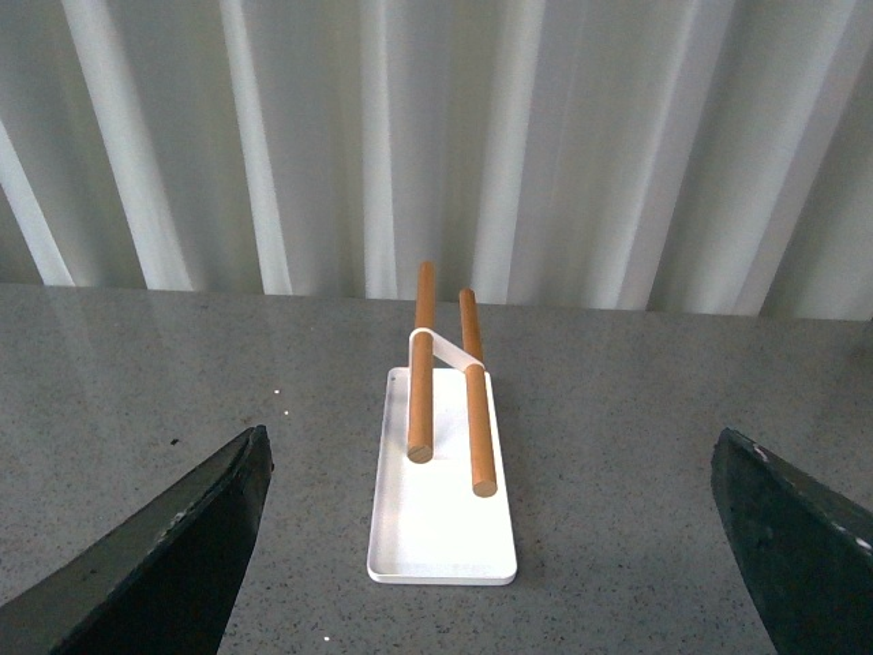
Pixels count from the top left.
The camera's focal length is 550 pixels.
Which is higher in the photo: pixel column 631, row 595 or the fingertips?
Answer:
The fingertips.
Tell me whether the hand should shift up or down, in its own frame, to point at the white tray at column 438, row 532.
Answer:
Down.
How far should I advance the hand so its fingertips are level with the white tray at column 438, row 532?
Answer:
Approx. 8.0 inches.
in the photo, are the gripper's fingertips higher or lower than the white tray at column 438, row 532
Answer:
Higher.
